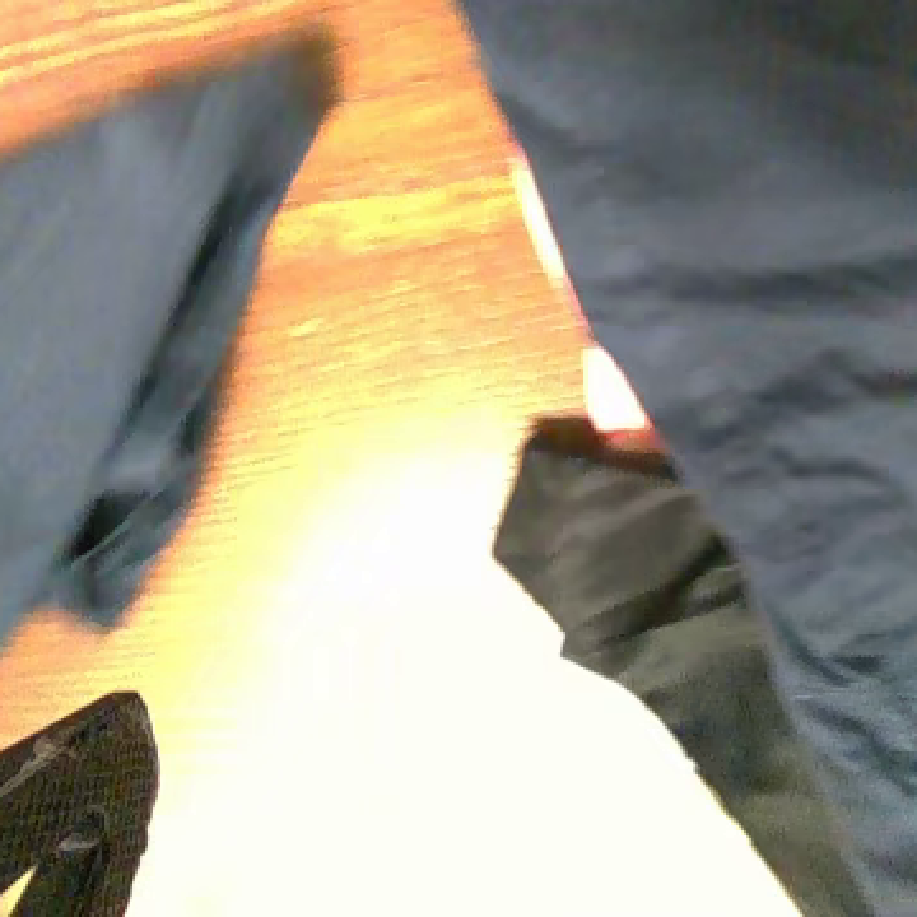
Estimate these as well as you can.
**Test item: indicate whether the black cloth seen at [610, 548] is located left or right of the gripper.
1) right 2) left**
1

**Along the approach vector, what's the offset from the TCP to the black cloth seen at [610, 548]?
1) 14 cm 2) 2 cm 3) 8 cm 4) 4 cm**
1

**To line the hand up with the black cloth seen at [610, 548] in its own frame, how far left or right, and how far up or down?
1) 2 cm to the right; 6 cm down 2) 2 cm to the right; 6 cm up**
1

